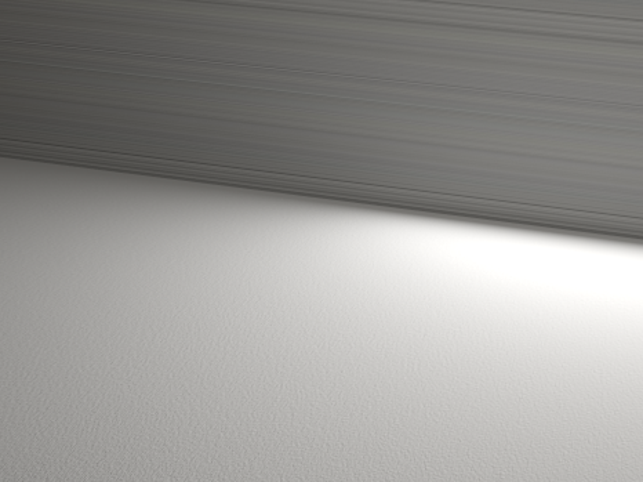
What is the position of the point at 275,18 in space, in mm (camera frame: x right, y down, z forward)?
(-214, -1027, 5578)

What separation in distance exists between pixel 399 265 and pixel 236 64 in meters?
1.47

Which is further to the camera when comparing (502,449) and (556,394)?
(556,394)

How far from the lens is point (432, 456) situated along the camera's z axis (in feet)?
10.4

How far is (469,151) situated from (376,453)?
102 inches

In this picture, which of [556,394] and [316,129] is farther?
[316,129]

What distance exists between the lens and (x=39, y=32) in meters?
5.88

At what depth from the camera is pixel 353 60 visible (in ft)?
18.2

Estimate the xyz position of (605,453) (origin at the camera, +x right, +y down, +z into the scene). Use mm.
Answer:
(745, 555, 3257)

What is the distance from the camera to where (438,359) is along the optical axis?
12.6ft

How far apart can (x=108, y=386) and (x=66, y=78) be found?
9.20ft

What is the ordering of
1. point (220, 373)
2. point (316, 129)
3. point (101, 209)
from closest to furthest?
point (220, 373)
point (101, 209)
point (316, 129)

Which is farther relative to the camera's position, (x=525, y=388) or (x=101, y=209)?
(x=101, y=209)

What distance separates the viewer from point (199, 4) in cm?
565

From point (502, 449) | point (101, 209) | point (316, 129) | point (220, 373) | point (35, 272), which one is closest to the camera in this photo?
point (502, 449)

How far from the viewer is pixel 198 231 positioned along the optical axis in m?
5.04

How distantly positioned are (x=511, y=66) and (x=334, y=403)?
242cm

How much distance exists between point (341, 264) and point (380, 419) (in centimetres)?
142

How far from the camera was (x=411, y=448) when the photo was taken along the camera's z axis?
3206 millimetres

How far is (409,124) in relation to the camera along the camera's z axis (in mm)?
5550

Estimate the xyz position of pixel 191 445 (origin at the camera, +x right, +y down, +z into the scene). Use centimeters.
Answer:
(-33, 51, 313)

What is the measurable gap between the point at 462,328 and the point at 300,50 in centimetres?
196

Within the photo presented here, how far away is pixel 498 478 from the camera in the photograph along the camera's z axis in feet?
10.1
